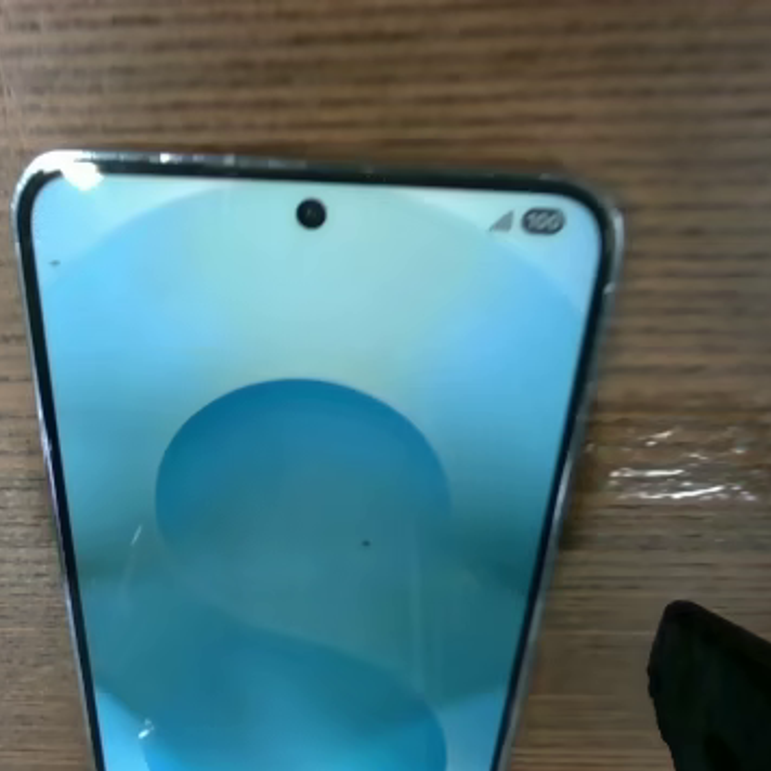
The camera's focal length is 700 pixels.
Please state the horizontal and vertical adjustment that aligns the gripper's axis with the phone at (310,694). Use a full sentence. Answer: It's 1 millimeter to the left and 21 millimeters down in the gripper's frame.
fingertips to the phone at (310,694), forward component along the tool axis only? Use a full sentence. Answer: The along-axis distance from the fingertips to the phone at (310,694) works out to 9 millimeters.
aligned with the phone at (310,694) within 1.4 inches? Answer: Yes.
